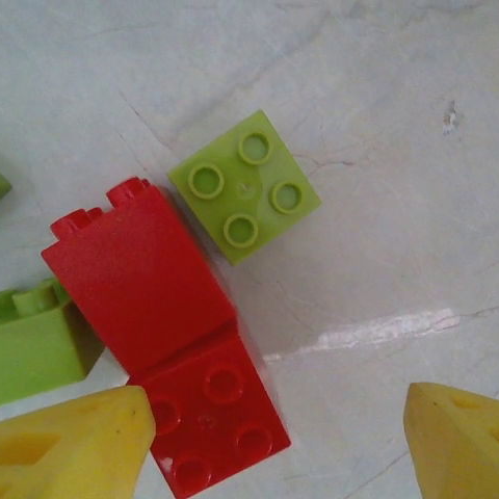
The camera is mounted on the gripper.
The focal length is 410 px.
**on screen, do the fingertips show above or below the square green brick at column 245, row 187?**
below

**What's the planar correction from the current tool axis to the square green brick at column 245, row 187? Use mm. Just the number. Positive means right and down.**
(-7, -39)

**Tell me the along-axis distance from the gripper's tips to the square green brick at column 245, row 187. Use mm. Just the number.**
40

